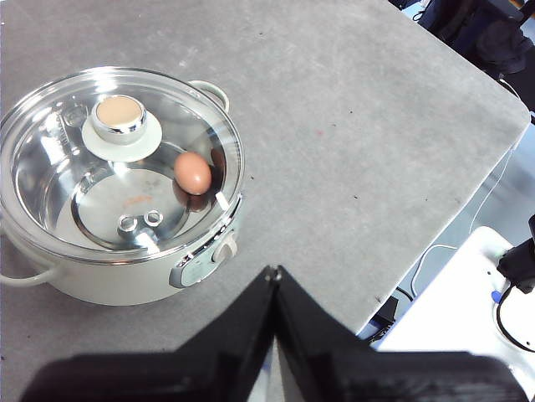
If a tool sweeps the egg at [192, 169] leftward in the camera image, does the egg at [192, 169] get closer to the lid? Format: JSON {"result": "yes"}
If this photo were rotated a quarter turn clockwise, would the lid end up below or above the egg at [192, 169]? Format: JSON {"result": "above"}
